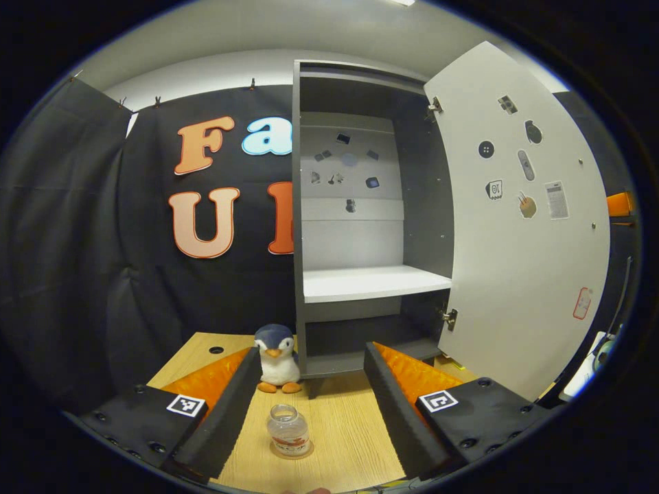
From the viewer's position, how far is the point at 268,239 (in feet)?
2.533

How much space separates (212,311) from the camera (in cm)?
75.5

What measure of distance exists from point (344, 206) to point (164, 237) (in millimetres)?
712

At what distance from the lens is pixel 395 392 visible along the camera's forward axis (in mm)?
84

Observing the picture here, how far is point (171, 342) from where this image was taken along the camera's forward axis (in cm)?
73.9

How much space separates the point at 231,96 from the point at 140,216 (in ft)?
2.473

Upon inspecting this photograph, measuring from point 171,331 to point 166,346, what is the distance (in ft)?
0.364

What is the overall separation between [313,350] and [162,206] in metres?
0.822

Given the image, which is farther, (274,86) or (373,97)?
(274,86)

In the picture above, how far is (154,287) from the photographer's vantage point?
2.368 ft

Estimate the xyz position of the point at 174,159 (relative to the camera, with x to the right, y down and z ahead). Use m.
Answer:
(-0.636, -0.424, 0.692)

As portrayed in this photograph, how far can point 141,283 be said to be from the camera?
67.0 centimetres

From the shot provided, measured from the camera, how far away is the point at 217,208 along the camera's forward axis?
0.717m

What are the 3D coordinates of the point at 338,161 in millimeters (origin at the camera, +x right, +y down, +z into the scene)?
(30, -279, 598)

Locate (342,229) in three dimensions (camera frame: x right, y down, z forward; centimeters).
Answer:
(3.6, -5.4, 60.1)

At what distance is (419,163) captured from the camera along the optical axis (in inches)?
20.13

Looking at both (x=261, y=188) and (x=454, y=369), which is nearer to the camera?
(x=454, y=369)

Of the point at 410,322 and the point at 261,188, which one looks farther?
the point at 261,188

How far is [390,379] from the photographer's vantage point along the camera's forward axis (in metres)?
0.096

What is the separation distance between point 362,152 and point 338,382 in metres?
0.723

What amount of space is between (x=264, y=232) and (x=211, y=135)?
53.6 centimetres
